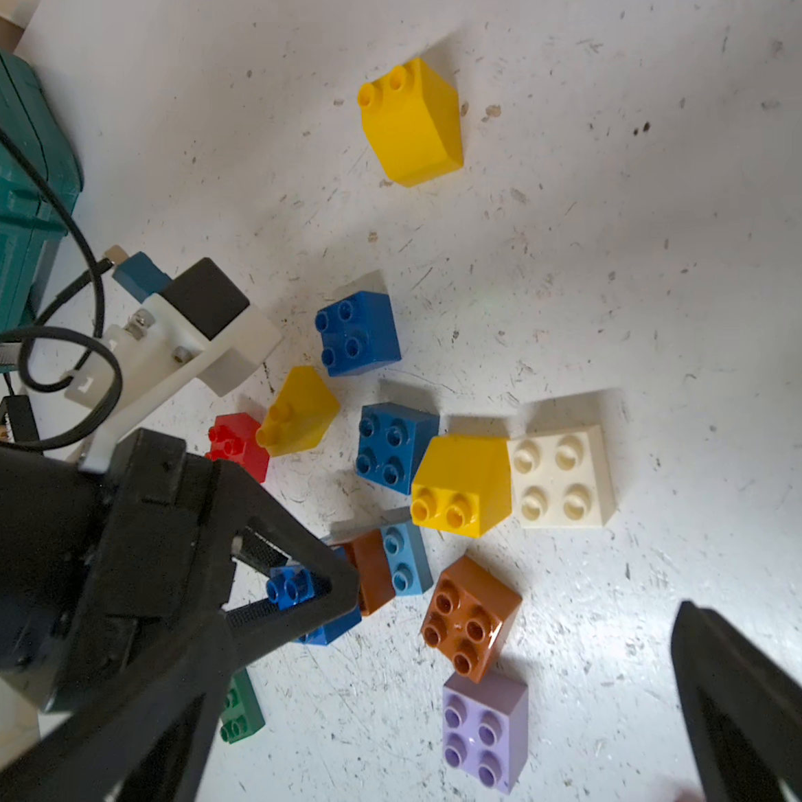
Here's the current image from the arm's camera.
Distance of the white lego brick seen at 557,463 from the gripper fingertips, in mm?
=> 83 mm
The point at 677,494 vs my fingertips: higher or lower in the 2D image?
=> higher
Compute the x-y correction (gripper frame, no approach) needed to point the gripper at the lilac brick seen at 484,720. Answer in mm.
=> right by 16 mm, down by 108 mm
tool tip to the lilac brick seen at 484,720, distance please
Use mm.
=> 119 mm
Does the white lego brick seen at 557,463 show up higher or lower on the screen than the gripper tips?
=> higher
